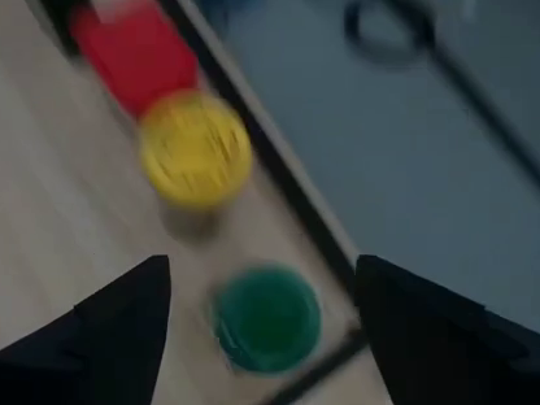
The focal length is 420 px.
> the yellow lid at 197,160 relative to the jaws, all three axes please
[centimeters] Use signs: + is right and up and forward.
-2.1, 0.9, 7.1
